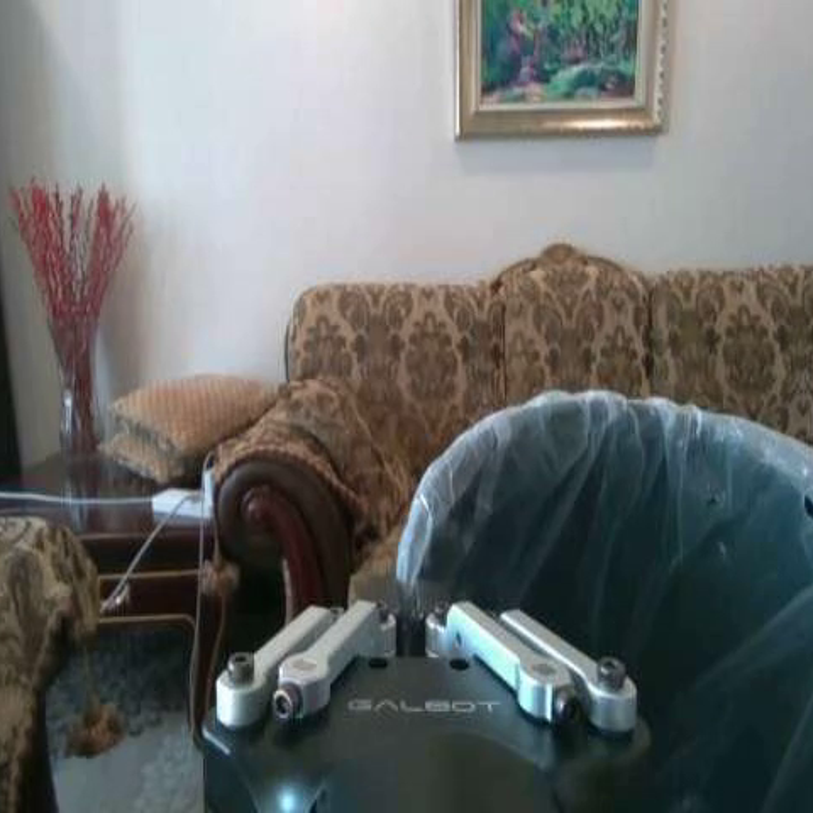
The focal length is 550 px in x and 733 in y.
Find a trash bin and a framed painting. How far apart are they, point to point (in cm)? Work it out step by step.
Trash bin: pixel (693, 546), depth ≈ 27.1 cm
Framed painting: pixel (546, 66), depth ≈ 209.2 cm
Offset in the image plane ≈ 114.4 cm
Depth offset = 209.2 − 27.1 = 182.1 cm
Total distance = √(offset in the image plane² + depth offset²) = √(114.4² + 182.1²) = 215.1 cm
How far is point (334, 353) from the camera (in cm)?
189.1
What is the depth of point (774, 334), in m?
1.880
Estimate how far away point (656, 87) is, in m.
2.093
